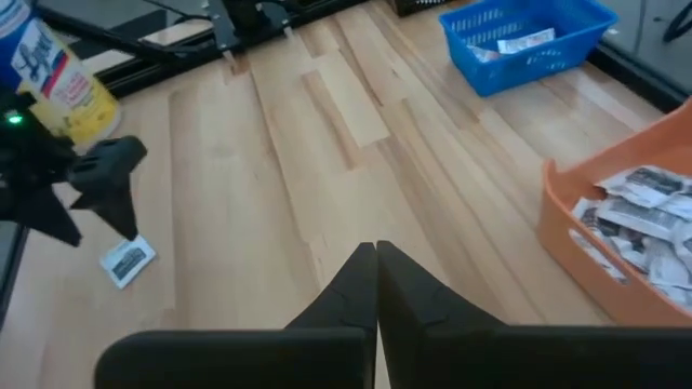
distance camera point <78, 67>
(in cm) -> 47.6 centimeters.
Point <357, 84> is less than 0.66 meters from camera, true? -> Yep.
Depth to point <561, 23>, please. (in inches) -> 16.8 inches.
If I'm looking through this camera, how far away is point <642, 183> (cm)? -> 29.6 centimeters.
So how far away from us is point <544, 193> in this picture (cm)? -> 25.4 centimeters.
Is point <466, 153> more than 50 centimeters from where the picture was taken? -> Nope.
